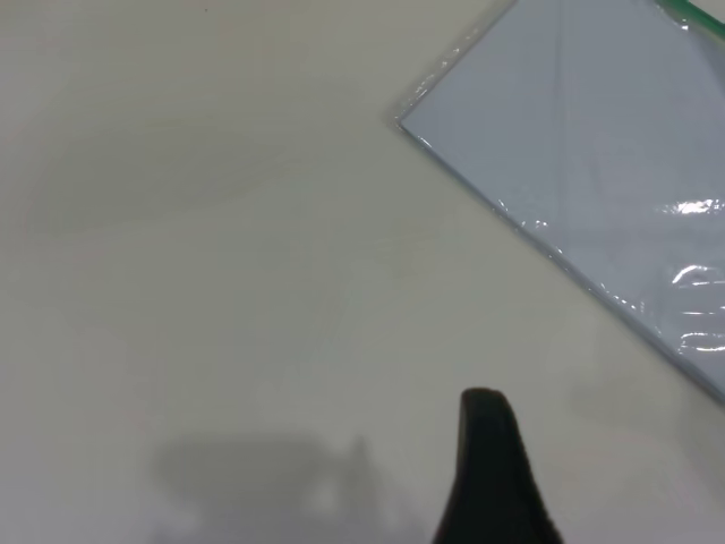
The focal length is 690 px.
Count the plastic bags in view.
There is one plastic bag in view.

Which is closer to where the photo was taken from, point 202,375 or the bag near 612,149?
point 202,375

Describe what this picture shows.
A clear plastic bag with a green strip and a flat grey-white insert lies on a pale, smooth surface, with a dark gripper finger reaching in from the bottom edge.

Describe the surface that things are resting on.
It is a smooth, pale off-white surface with soft shadows or reflections on it.

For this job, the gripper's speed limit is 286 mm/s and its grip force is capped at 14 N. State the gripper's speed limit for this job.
The gripper's speed limit is 286 mm/s.

